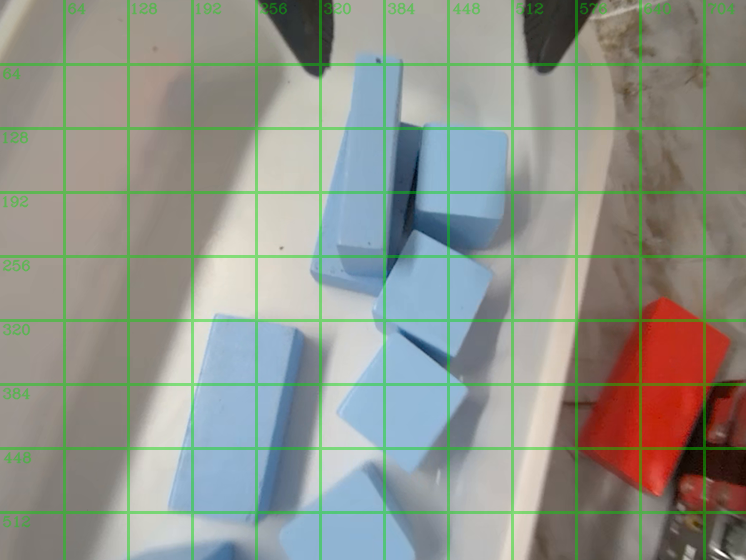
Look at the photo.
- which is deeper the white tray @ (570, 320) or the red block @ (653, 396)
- The red block
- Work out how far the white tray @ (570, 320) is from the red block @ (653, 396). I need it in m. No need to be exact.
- Approximately 0.07 meters
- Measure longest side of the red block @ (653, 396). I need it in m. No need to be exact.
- Approximately 0.06 meters
